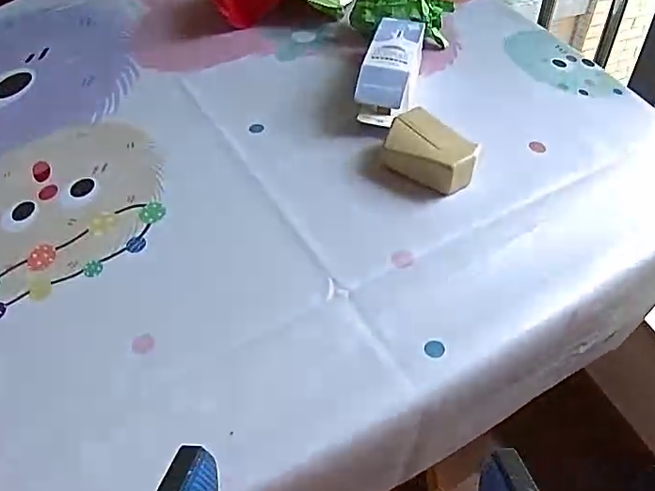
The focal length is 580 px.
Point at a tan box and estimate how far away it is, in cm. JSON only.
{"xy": [423, 149], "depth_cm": 36.5}
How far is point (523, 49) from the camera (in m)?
0.485
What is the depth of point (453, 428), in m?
0.358
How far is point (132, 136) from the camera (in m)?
0.409
